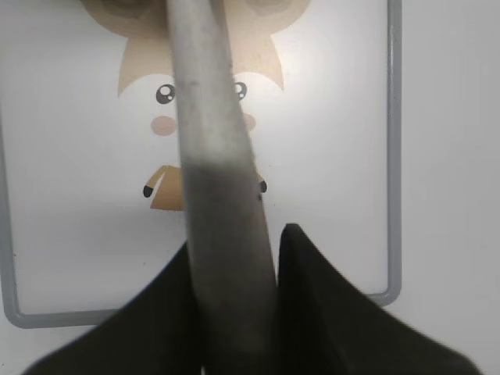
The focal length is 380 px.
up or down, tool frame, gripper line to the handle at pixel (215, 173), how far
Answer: 0.038 m up
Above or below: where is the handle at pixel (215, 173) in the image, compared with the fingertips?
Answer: above
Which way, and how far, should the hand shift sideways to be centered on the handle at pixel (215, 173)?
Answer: 0.008 m left
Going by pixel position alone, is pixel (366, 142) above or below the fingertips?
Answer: above
